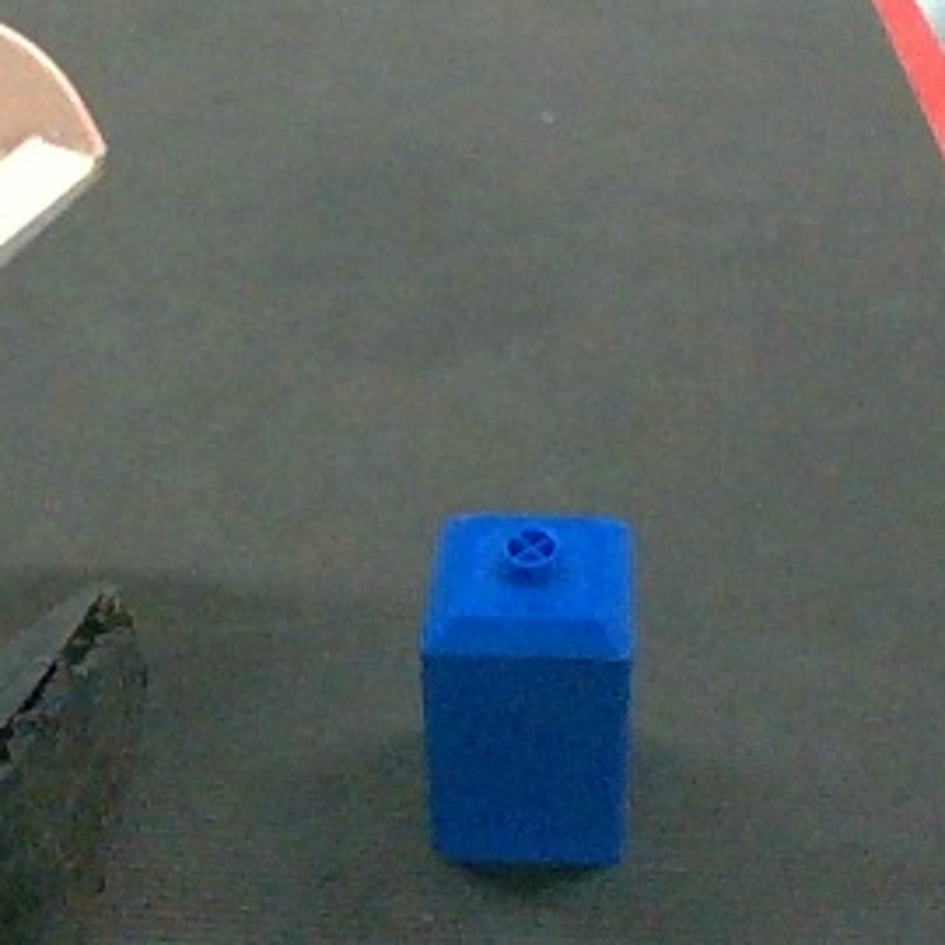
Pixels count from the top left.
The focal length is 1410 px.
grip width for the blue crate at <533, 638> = 4 centimetres.
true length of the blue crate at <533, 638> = 8 centimetres.
